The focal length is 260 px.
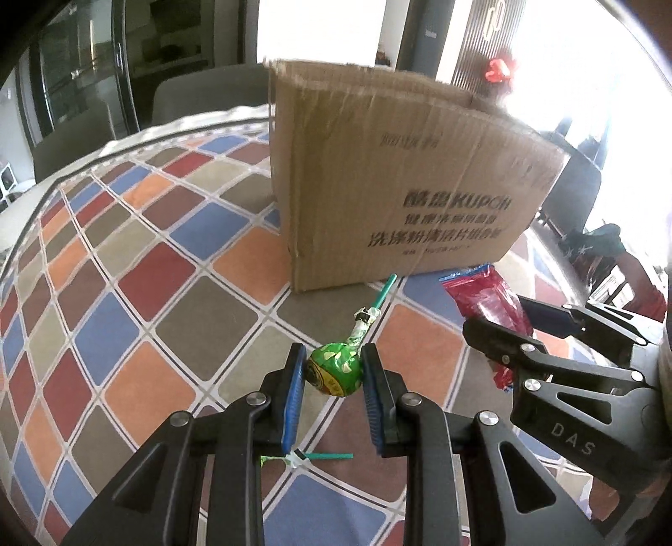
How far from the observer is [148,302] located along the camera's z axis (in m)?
0.18

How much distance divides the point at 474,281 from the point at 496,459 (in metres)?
0.12

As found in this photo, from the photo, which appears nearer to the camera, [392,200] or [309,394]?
[392,200]

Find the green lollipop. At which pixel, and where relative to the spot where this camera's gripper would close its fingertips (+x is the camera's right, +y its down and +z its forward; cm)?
[335, 368], offset (0.1, 0.0, -2.6)

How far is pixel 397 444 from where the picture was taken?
0.06 m

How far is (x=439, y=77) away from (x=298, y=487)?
2.96 m

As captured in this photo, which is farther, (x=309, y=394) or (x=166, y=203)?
(x=166, y=203)

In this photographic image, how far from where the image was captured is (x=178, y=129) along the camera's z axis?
1.321 feet

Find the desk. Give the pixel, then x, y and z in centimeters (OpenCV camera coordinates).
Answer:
[139, 269], at (-18.9, -1.6, 20.1)

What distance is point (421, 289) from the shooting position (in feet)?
0.73

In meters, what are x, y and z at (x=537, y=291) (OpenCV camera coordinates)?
(0.248, 0.007, 0.241)

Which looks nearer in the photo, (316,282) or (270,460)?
(270,460)

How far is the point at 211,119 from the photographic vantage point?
0.43 meters

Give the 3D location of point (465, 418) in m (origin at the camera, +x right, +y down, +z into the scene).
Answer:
(0.044, 0.044, 0.069)

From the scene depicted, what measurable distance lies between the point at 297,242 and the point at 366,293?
8.4cm

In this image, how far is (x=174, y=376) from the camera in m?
0.15

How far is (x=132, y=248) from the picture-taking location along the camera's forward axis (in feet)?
0.70

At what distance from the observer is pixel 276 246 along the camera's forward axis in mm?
232

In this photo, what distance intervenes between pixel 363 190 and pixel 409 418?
11.0cm
